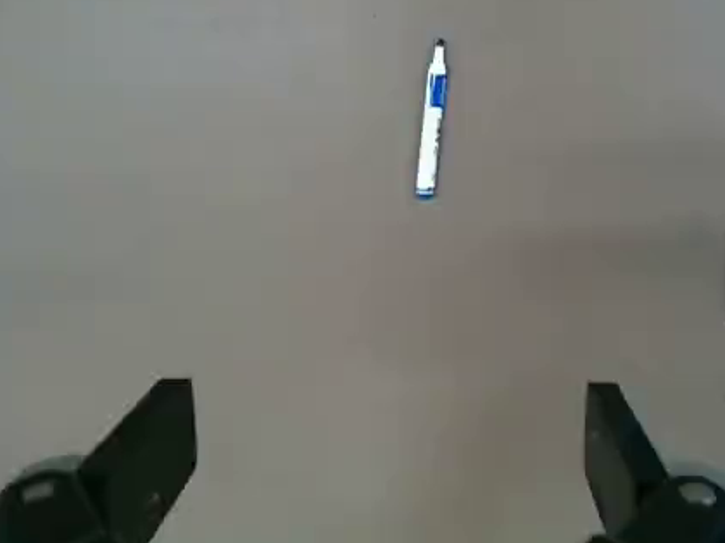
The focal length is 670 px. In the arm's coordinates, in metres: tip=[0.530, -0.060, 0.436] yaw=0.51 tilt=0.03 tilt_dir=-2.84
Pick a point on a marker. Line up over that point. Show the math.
Marker: at (435, 74)
Going straight down, the gripper lands at: (444, 173)
Error right in the picture: about -0.006 m
Error up in the picture: about 0.086 m
Picture right, in the arm's axes = (cos(yaw), sin(yaw)) = (cos(0.51), sin(0.51)) = (0.873, 0.488)
Picture up, in the arm's axes = (-sin(yaw), cos(yaw)) = (-0.488, 0.873)
Move = error right * picture right + error up * picture up = -0.006 * (0.873, 0.488) + 0.086 * (-0.488, 0.873) = (-0.047, 0.072) m
New position = tip + move = (0.530, -0.060) + (-0.047, 0.072) = (0.483, 0.012) m
Distance to move = sqrt((-0.047)^2 + 0.072^2) = 0.086 m
Lined up already (within 0.02 m)? 0.086 >= 0.02, so no
